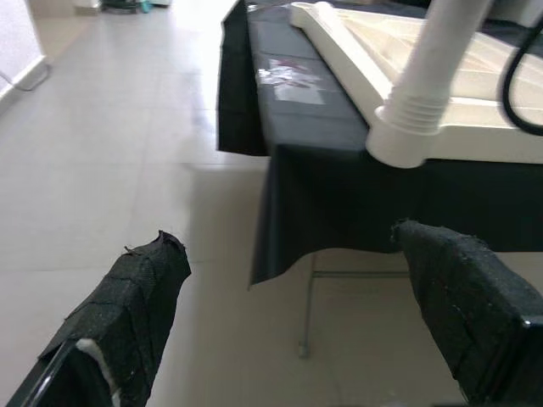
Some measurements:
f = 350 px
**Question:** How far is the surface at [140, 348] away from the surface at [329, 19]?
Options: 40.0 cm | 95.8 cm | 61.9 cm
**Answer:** 61.9 cm

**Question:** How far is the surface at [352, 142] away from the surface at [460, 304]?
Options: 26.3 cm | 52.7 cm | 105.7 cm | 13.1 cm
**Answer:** 26.3 cm

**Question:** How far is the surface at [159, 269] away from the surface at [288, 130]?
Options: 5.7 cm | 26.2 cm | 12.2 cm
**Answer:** 26.2 cm

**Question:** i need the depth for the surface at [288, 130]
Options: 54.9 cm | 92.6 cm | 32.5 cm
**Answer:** 32.5 cm

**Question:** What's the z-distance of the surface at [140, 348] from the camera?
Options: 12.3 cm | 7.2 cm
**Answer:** 7.2 cm

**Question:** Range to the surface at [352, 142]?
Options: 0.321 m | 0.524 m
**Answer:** 0.321 m

